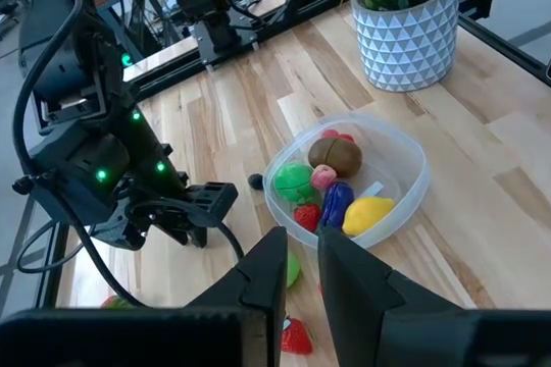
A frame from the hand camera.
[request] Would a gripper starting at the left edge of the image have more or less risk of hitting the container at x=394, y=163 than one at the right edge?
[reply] less
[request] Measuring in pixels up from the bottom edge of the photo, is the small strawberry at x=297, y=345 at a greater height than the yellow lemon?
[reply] no
